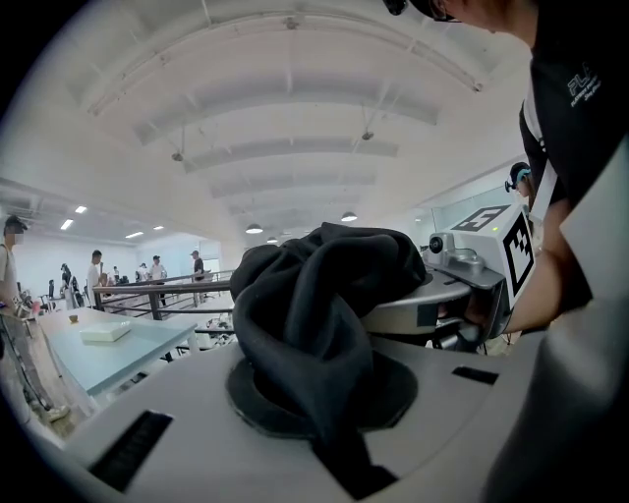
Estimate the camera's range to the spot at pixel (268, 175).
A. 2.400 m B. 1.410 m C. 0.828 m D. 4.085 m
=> D
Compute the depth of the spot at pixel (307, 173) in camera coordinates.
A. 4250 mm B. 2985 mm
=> A
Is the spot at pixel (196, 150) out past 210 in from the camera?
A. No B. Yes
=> A
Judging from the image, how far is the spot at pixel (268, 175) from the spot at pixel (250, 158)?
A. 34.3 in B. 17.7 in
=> A
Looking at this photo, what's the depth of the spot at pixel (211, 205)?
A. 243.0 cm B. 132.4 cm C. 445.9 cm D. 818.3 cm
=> C
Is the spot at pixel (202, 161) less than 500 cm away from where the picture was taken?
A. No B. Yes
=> B
